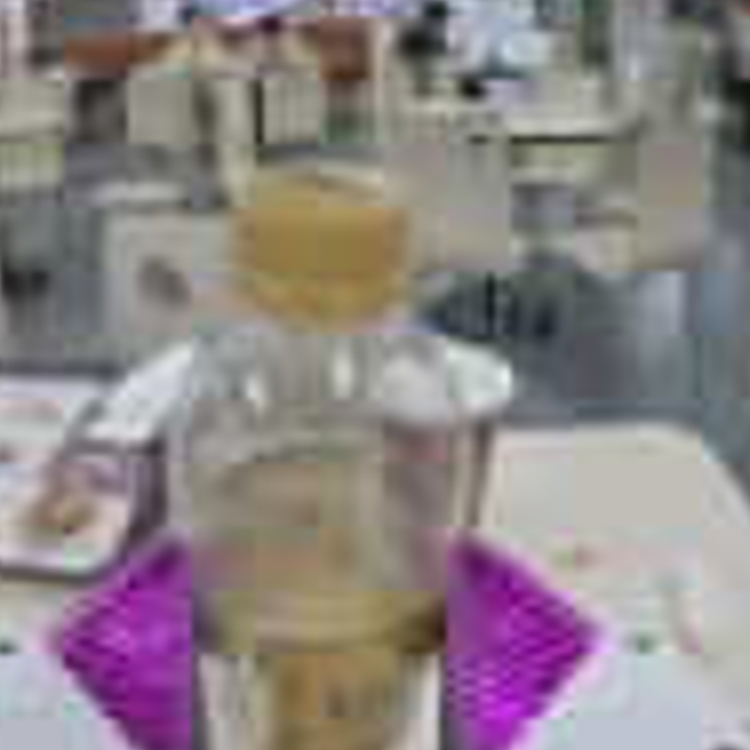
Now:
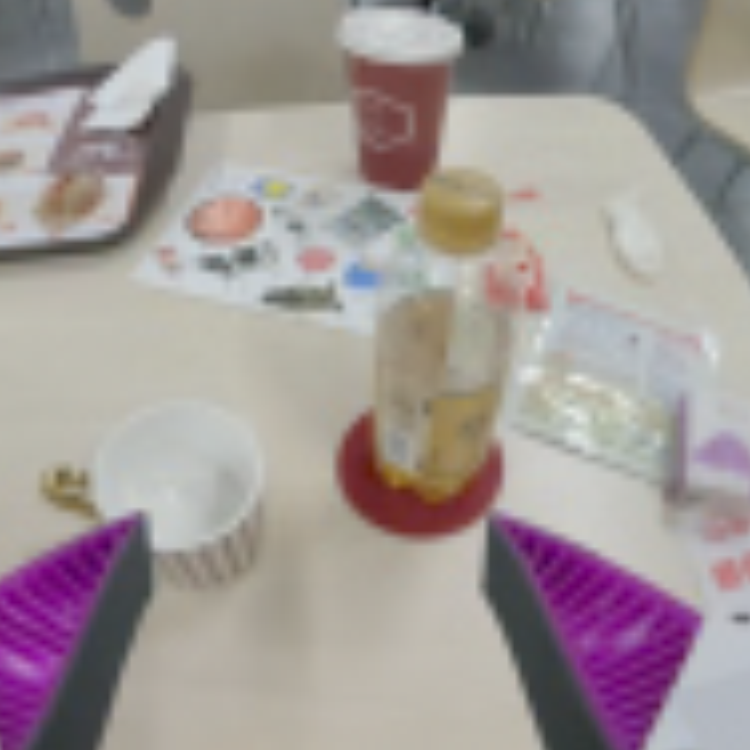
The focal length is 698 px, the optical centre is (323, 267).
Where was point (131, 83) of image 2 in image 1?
[146, 391]
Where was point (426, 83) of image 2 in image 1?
[467, 438]
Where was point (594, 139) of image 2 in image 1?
[662, 479]
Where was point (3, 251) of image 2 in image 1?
out of view
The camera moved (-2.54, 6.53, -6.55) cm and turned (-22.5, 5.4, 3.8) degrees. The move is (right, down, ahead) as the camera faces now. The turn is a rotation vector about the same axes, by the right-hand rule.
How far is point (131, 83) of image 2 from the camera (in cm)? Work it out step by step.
In image 1: (146, 391)
Lens distortion: too large to triangulate
Depth ≈ 63.9 cm
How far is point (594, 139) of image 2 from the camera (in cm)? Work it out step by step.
In image 1: (662, 479)
Lens distortion: too large to triangulate
Depth ≈ 59.6 cm
